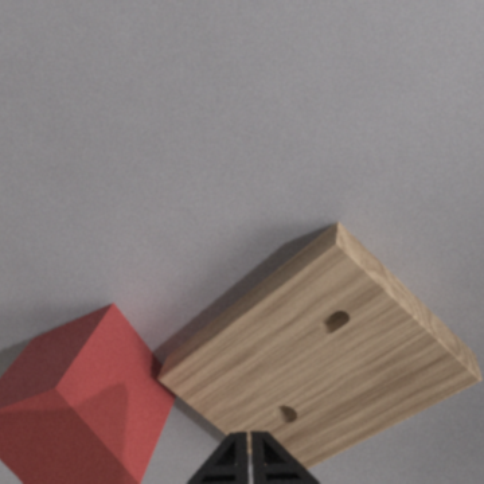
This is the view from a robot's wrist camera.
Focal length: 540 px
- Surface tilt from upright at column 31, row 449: 90°
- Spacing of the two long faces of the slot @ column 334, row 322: 0.005m
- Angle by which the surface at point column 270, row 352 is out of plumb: 90°
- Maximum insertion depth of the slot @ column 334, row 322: 0.004m
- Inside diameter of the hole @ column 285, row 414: 0.007m
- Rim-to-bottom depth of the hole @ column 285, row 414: 0.004m
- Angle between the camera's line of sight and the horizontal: 59°
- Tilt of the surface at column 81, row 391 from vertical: 0°
